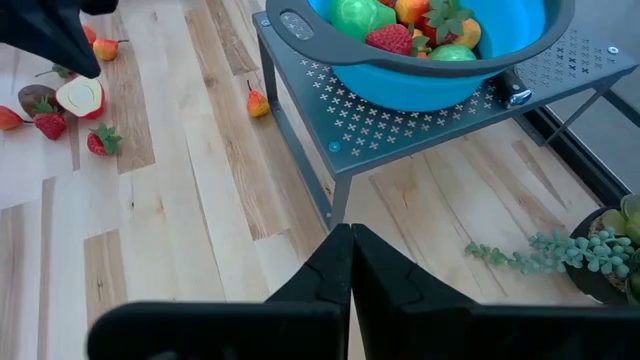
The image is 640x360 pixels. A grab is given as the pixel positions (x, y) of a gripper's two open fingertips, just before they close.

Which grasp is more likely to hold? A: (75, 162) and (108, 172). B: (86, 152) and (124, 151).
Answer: B

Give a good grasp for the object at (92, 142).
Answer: [[80, 164], [137, 131]]

